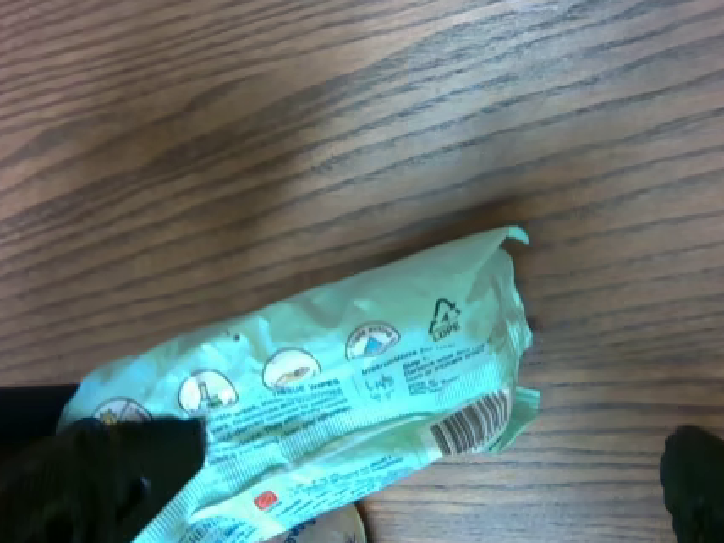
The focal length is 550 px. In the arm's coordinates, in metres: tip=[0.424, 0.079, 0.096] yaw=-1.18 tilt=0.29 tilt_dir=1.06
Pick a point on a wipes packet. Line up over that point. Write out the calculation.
Wipes packet: pixel (349, 386)
Spot straight below the gripper: (432, 365)
Offset right in the picture ≈ -0.019 m
Offset up in the picture ≈ -0.003 m
Picture right, in the arm's axes = (cos(yaw), sin(yaw)) = (cos(-1.18), sin(-1.18)) = (0.381, -0.925)
Picture up, in the arm's axes = (-sin(yaw), cos(yaw)) = (0.925, 0.381)
Move = offset right × picture right + offset up × picture up = -0.019 × (0.381, -0.925) + (-0.003) × (0.925, 0.381) = (-0.010, 0.016) m
Goal = tip + move = (0.424, 0.079) + (-0.010, 0.016) = (0.414, 0.095) m
Distance to move = √((-0.010)² + 0.016²) = 0.019 m
Lined up already (within 0.02 m)? 0.019 < 0.02, so yes
